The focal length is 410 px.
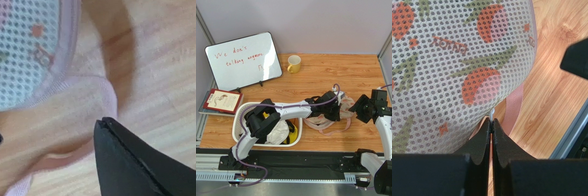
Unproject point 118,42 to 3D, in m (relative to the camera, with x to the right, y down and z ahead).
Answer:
(0.010, -0.031, 0.231)

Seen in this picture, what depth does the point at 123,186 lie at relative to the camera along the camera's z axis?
0.105m

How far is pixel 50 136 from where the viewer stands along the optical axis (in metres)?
0.274

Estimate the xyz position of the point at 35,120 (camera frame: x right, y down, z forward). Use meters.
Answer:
(-0.042, 0.015, 0.272)

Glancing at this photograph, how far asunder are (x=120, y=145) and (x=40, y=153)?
0.591 ft

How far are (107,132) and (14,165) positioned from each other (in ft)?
0.609

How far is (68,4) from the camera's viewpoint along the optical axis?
0.165m

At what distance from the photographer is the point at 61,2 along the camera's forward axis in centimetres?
16.3

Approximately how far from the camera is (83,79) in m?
0.248

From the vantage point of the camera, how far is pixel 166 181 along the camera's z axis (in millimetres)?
89

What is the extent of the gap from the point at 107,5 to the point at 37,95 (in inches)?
2.87

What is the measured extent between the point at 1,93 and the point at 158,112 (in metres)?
0.102

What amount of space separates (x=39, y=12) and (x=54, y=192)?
0.548ft

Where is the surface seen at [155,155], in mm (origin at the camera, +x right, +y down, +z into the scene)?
(13, 14, 105)

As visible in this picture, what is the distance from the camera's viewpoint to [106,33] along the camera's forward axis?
231mm

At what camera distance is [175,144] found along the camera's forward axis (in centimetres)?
25.2

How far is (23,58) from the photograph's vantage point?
0.172 metres
